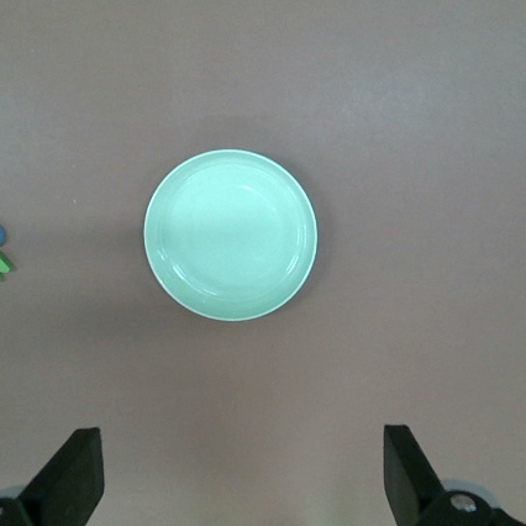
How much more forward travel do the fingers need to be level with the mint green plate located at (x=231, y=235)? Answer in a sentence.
Moving straight along its axis, the tool tip reaches the level of the mint green plate located at (x=231, y=235) after 16.2 inches.

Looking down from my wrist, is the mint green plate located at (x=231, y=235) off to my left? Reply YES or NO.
YES

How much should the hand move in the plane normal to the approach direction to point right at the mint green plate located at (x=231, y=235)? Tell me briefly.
Shift 1.4 inches left and 1.7 inches up.

